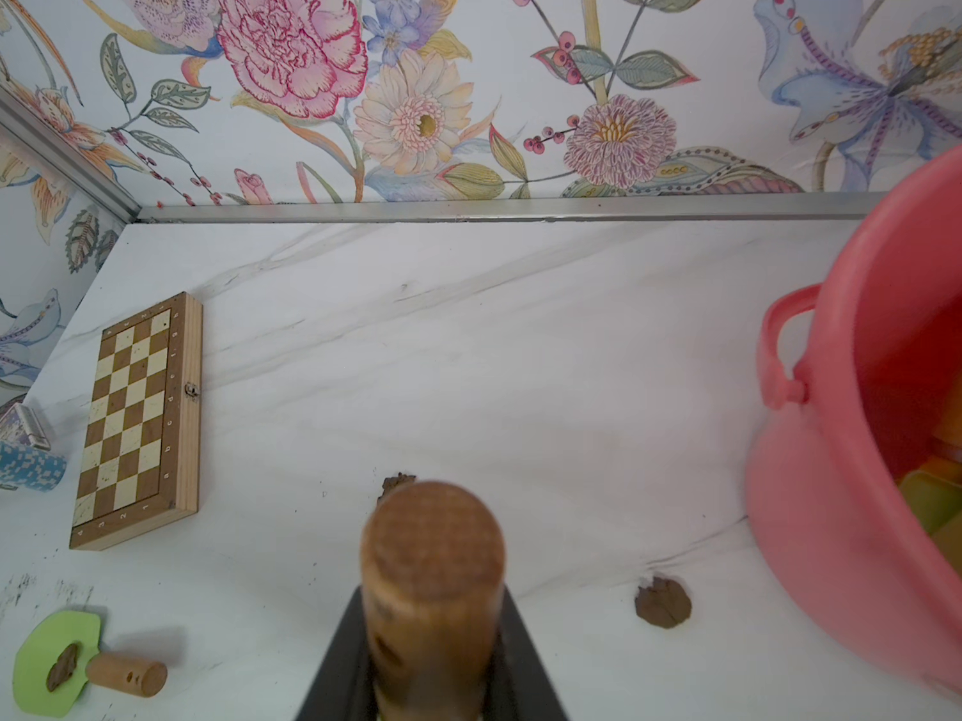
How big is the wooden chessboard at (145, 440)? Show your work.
True size ≈ 24.3 cm
Edges: (132, 536), (165, 301)
Size in pixels = √((165 − 132)² + (536 − 301)²) = 237 px
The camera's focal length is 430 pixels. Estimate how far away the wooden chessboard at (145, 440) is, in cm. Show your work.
Distance from the camera = focal length × true size ÷ size in pixels = 430 × 24.3 ÷ 237 = 44.1 cm
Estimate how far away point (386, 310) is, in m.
0.434
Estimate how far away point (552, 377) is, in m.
0.351
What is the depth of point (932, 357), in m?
0.237
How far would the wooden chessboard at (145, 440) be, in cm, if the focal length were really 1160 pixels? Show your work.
Distance from the camera = focal length × true size ÷ size in pixels = 1160 × 24.3 ÷ 237 = 118.9 cm
